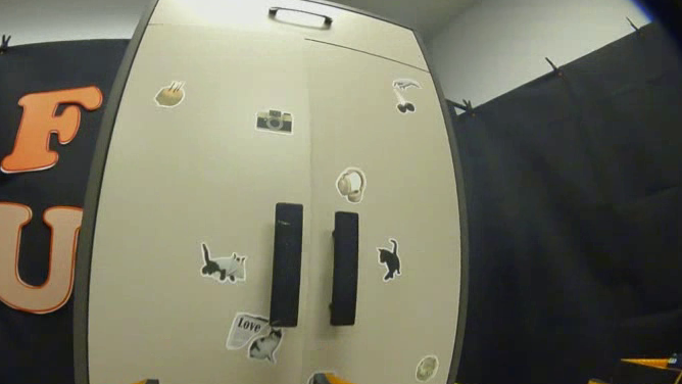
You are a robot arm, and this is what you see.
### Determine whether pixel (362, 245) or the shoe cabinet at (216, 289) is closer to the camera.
the shoe cabinet at (216, 289)

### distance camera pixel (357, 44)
roughly 516 mm

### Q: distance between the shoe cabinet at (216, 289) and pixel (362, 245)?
roughly 187 mm

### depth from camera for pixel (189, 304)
roughly 291 mm

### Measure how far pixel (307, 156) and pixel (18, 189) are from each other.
roughly 736 mm

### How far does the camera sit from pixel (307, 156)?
roughly 401 mm

